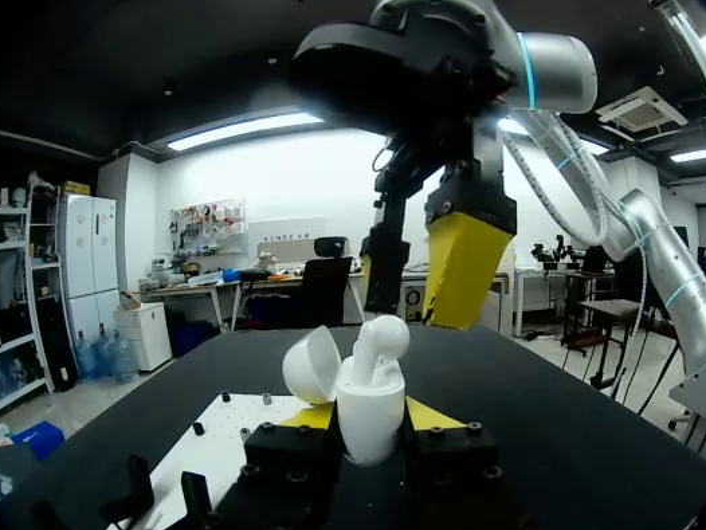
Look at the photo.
Which one's nearer, pixel (153,395) or pixel (493,427)?
The nearer one is pixel (493,427).

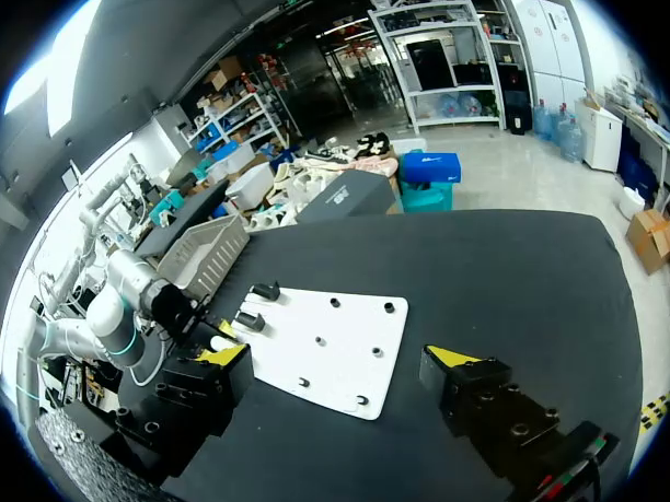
Which one's nearer, pixel (468,314) or pixel (184,163)?
The nearer one is pixel (468,314).

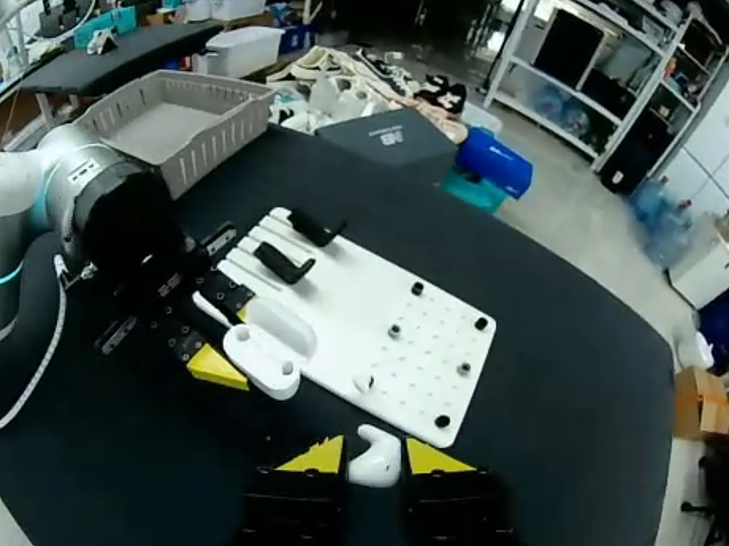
Which one's nearer, the white plate at (409,331) or pixel (343,41)?
The nearer one is the white plate at (409,331).

